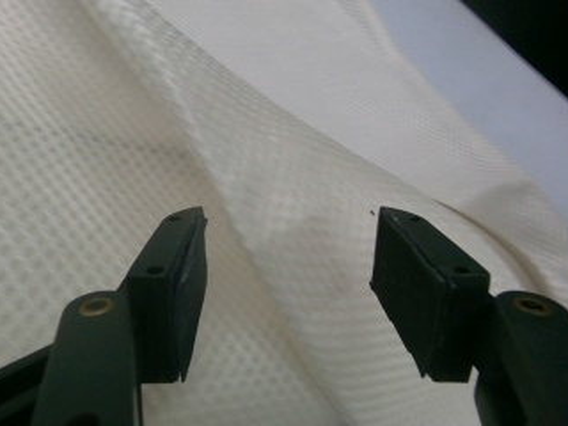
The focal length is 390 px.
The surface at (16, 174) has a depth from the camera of 12.7 cm.
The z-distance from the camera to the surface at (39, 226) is 12.3 cm.
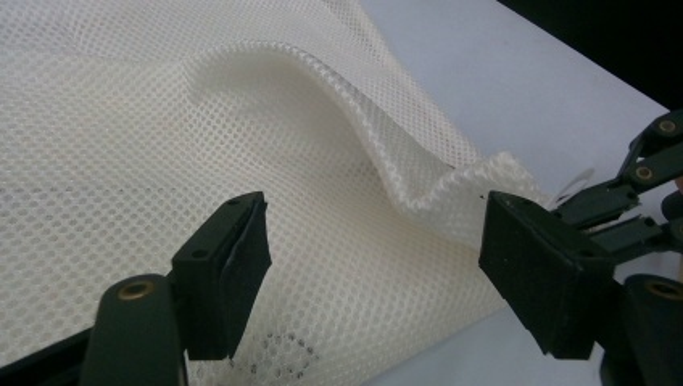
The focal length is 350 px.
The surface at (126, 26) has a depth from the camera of 22.4 cm.
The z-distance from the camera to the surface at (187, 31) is 23.9 cm.
